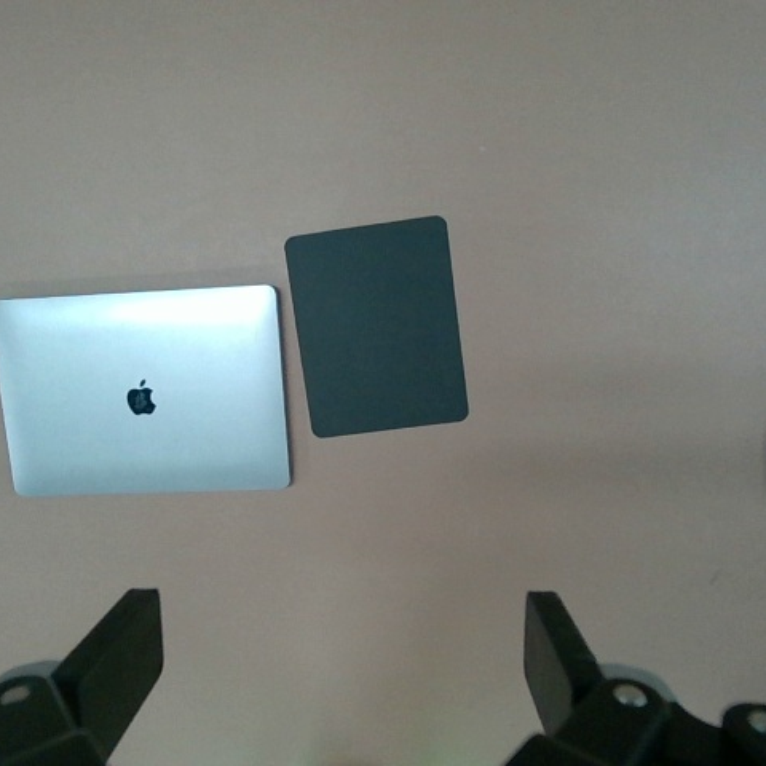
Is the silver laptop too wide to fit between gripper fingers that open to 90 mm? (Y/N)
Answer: Y
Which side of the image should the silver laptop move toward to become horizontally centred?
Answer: Right
